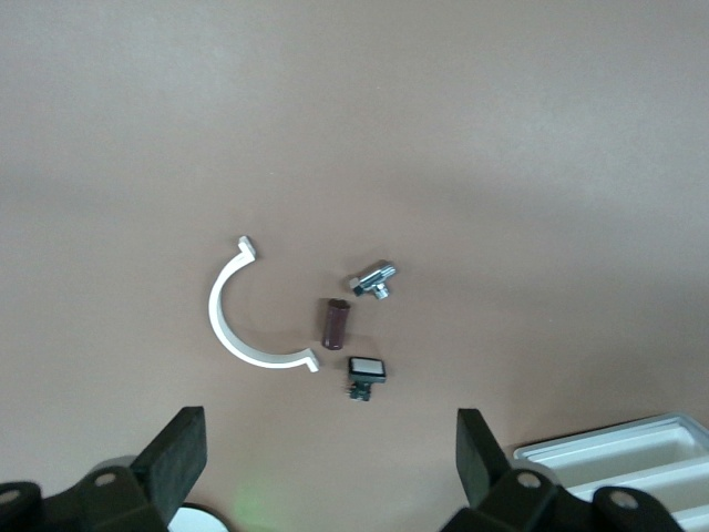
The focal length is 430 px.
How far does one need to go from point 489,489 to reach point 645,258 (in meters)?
0.595

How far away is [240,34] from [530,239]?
420mm

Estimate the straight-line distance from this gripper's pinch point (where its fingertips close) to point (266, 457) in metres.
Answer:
0.535

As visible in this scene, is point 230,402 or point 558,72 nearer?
point 558,72

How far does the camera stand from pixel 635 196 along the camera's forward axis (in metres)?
0.552

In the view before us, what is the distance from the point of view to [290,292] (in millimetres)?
552

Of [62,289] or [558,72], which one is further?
[62,289]

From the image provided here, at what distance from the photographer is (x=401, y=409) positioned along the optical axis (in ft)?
2.066

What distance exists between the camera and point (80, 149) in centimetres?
47.2

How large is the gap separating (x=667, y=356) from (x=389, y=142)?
21.10 inches

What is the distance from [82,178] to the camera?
48.3 centimetres

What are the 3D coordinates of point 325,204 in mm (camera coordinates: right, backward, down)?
(-40, -518, -80)

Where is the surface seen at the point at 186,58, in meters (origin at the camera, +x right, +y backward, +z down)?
(-0.182, -0.452, -0.225)

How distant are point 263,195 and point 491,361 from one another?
0.391 m

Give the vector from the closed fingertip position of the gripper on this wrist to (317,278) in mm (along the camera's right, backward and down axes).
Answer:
(-42, -385, -52)

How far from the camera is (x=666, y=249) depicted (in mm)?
583

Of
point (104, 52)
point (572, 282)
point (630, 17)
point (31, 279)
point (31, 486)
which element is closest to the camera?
point (31, 486)

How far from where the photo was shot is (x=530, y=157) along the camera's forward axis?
522 millimetres

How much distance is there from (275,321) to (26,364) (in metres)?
0.328

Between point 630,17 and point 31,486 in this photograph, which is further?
point 630,17

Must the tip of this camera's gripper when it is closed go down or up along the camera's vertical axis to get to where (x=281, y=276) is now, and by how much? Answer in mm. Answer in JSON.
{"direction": "up", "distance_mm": 55}

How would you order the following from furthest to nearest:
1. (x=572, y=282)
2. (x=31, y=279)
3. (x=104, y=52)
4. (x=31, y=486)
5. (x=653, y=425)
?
(x=653, y=425) > (x=572, y=282) > (x=31, y=279) > (x=104, y=52) > (x=31, y=486)

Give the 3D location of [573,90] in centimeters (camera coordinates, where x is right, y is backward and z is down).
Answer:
(25.3, -50.0, -21.2)

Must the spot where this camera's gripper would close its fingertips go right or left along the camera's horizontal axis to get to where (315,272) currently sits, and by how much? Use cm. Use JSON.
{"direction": "left", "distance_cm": 4.4}

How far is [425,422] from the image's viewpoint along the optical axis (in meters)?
0.643

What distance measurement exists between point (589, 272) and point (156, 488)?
600 millimetres

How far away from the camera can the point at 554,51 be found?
0.484m
